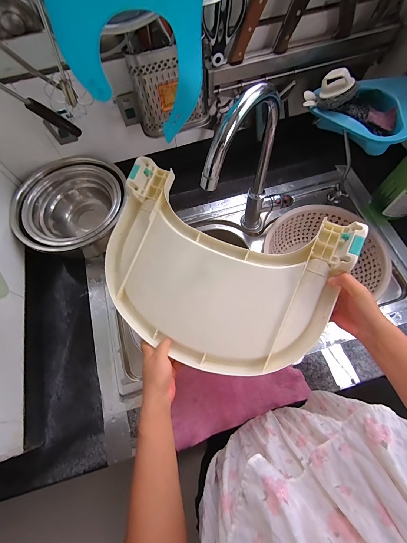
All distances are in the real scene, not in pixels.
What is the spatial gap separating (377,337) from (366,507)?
243 mm

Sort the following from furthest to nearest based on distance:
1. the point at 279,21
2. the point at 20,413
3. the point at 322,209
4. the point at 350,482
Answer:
the point at 322,209, the point at 279,21, the point at 20,413, the point at 350,482

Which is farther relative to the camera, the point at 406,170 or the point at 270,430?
the point at 406,170

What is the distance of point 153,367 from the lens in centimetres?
40.0

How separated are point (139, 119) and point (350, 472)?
69.2cm

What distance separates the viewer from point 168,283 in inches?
19.59

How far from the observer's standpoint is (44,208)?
60.2cm

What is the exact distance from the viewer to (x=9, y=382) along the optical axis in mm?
452

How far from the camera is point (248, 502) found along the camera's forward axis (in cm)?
20.5

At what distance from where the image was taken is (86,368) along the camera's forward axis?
0.552 m

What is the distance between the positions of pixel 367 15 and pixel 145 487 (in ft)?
3.197

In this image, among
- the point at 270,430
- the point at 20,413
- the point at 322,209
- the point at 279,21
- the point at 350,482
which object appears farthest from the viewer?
the point at 322,209

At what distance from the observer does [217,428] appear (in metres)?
0.497

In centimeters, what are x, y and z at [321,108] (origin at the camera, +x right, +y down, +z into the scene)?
(26.1, -36.1, 55.4)

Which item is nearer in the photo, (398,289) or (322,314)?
(322,314)

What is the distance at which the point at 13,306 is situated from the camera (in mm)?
512

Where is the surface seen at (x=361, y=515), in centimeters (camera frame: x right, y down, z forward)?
(11.3, 17.4, 17.9)

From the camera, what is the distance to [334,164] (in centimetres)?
74.5

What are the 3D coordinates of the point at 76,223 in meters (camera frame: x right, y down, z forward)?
(-0.341, -0.130, 0.674)

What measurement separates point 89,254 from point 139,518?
1.835 ft

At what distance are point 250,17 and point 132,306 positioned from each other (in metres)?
0.596

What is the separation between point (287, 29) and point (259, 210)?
362 millimetres

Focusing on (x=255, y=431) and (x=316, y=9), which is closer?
(x=255, y=431)
